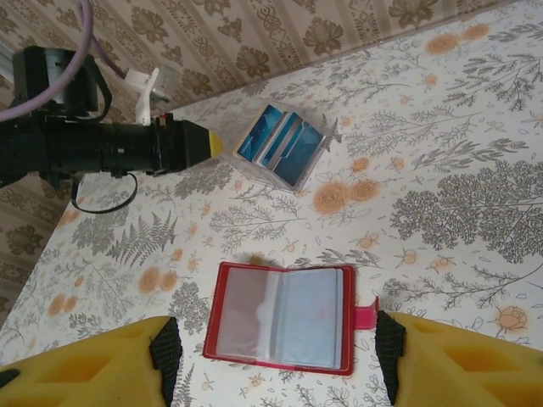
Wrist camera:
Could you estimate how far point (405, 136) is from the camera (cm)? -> 40.1 cm
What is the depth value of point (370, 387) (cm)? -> 28.5 cm
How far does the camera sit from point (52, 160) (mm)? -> 320 mm
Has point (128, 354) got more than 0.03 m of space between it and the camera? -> yes
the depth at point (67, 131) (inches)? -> 13.1 in
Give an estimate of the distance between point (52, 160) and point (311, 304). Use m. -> 0.295 m
